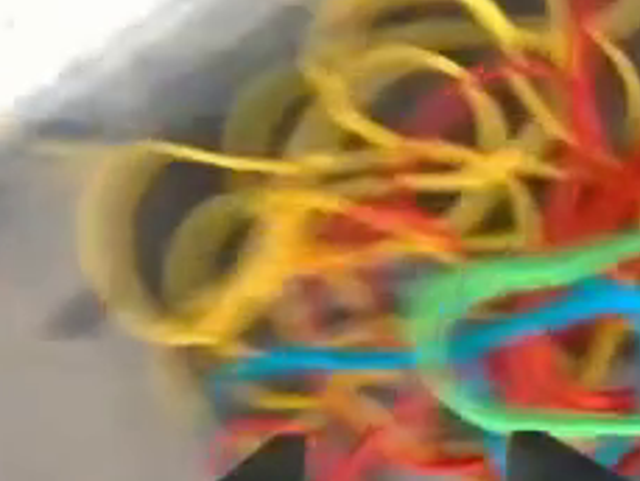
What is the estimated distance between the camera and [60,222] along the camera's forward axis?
6.28 inches

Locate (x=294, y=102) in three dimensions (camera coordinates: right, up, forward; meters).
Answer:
(-0.004, 0.022, 0.146)

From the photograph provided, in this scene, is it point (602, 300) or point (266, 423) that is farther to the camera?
point (266, 423)

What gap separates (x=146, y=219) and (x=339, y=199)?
3.5cm

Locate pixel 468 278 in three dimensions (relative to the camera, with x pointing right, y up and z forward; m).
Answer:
(0.022, -0.006, 0.135)

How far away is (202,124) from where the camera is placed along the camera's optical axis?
15.2cm

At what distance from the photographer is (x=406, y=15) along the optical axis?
140mm

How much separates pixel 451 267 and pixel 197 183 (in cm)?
4.5

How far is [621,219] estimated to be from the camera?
0.140 metres

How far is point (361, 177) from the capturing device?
0.146 meters

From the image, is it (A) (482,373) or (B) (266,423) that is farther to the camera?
(B) (266,423)

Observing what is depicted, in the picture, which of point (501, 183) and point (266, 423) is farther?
point (266, 423)

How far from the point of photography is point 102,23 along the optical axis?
0.149 meters

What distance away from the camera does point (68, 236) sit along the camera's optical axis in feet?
0.526

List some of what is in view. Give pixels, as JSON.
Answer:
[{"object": "green band", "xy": [638, 336]}]

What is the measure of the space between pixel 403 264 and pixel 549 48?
40 mm

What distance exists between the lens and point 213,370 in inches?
6.38

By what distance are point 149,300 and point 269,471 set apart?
7.6 cm
